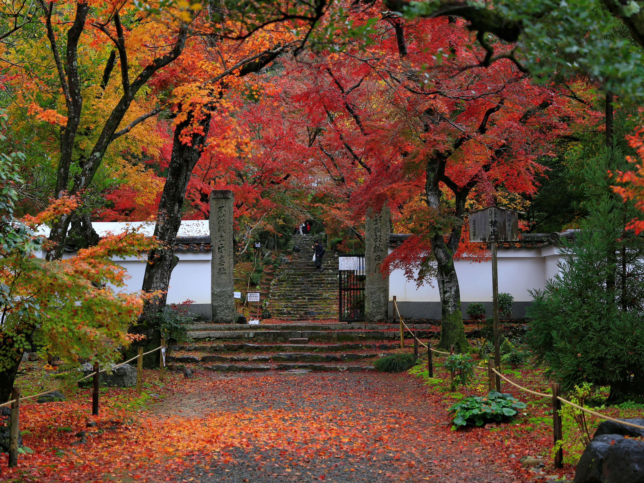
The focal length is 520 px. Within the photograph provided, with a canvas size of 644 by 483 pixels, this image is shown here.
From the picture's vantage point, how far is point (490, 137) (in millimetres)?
9929

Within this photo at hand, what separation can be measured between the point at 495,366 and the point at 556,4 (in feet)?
23.3

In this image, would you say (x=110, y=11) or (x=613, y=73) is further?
(x=110, y=11)

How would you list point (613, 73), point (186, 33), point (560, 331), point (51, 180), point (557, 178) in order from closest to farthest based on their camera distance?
1. point (613, 73)
2. point (560, 331)
3. point (186, 33)
4. point (51, 180)
5. point (557, 178)

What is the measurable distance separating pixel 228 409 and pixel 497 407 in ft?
13.3

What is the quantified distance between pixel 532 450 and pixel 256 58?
7.52 meters

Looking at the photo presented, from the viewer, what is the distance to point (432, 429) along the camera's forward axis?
673 centimetres

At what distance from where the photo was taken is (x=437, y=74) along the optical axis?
9.05 m

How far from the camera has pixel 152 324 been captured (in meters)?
10.2

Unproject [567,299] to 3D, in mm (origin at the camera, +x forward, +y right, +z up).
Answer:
(6904, 3303, -774)

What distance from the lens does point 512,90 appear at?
912 cm

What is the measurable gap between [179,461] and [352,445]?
194 centimetres

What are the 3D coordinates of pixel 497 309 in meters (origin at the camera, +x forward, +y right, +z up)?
(8.56, 2.91, -1.13)

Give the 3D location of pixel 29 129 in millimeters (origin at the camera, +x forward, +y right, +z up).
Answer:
(11906, -6707, 2560)

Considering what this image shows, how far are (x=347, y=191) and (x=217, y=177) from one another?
5.01m

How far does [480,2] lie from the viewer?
3.19 meters

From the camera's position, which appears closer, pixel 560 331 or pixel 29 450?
pixel 29 450

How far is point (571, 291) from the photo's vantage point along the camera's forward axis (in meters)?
6.85

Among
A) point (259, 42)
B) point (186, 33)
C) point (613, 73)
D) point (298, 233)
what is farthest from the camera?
point (298, 233)

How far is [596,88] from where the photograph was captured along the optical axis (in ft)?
27.2

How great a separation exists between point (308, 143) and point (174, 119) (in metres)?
8.99

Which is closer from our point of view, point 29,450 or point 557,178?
point 29,450

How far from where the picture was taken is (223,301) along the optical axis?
1518cm
